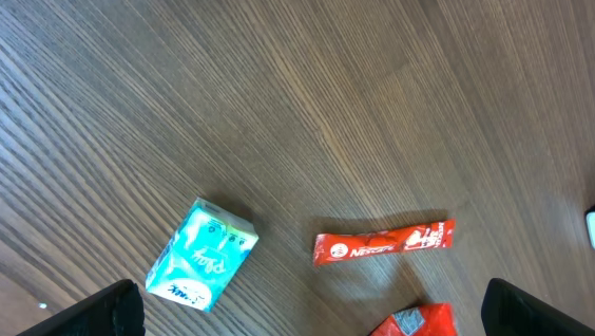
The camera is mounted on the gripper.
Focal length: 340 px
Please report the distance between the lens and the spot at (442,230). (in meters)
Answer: 0.336 m.
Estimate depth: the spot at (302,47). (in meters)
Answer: 0.253 m.
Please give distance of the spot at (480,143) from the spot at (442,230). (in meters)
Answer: 0.095 m.
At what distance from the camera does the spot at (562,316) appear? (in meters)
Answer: 0.068 m.
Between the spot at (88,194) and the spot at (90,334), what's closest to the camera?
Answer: The spot at (90,334).
